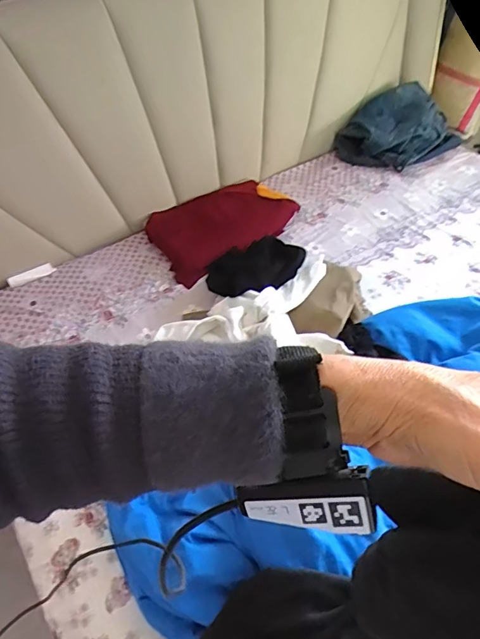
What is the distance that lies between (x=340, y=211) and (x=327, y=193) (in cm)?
11.1

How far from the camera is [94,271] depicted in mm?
1316

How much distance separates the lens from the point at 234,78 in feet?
4.394

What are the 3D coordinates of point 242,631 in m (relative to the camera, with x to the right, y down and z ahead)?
(0.004, 0.419, 0.590)

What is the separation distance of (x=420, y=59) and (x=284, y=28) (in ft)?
2.062

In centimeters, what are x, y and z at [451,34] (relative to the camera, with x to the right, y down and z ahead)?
(78.8, -106.4, 164.3)

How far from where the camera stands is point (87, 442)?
0.634ft

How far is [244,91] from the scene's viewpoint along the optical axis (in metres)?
1.365

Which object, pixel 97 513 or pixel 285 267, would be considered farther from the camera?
pixel 285 267

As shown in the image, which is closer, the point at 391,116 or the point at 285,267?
the point at 285,267

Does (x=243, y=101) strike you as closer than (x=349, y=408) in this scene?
No

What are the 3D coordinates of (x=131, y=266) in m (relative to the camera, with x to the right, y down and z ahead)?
(-0.319, -0.156, 1.296)

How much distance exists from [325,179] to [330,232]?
0.286m

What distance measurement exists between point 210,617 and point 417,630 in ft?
1.552

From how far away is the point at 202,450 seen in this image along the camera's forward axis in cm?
20.1

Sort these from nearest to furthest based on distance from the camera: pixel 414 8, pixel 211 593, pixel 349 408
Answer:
pixel 349 408, pixel 211 593, pixel 414 8

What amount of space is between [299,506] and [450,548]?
0.305 ft

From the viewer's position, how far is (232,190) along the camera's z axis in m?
1.419

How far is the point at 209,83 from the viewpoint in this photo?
128.1 cm

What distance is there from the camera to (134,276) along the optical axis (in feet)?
4.163

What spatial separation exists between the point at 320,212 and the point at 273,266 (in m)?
0.399

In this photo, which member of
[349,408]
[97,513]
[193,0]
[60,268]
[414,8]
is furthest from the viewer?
[414,8]

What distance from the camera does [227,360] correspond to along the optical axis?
20.4cm
